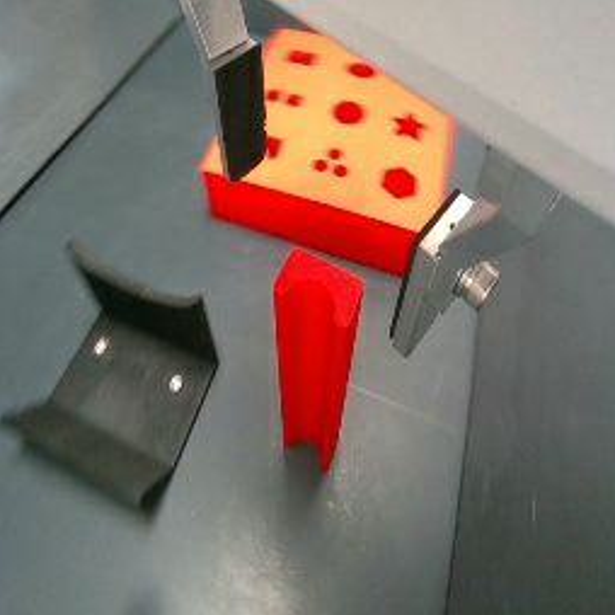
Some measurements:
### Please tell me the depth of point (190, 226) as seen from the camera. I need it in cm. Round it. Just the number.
40

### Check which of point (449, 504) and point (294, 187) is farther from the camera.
point (294, 187)

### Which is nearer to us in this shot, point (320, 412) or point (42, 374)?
point (320, 412)

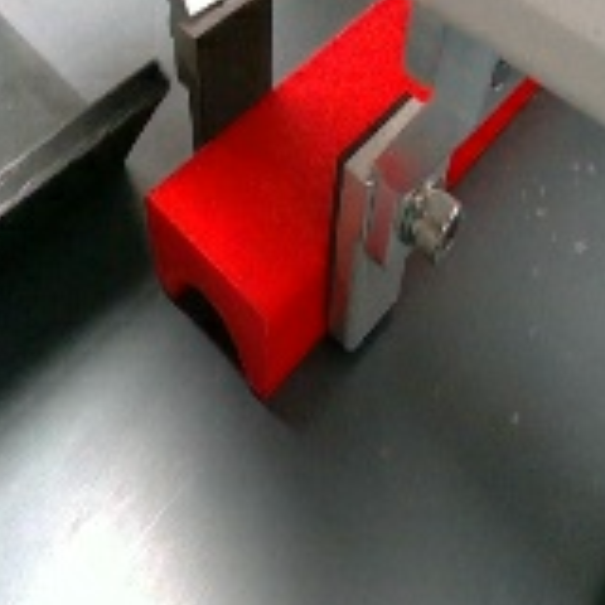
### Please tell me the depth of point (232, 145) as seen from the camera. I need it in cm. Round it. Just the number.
15

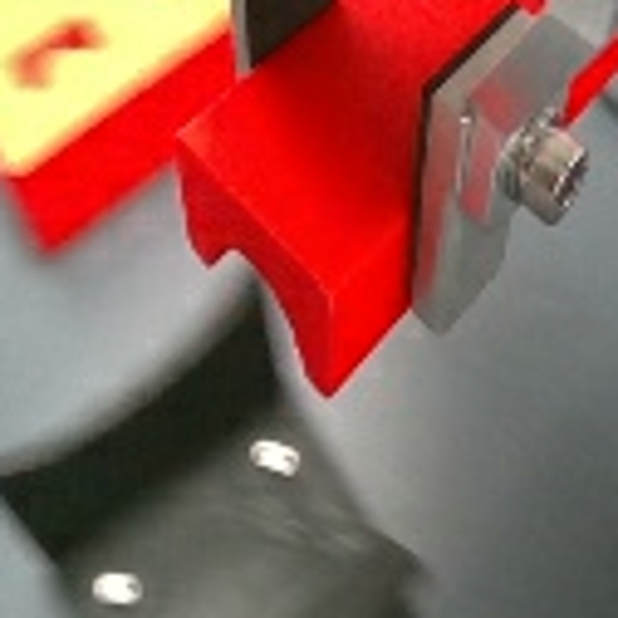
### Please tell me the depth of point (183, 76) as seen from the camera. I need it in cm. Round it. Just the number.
39

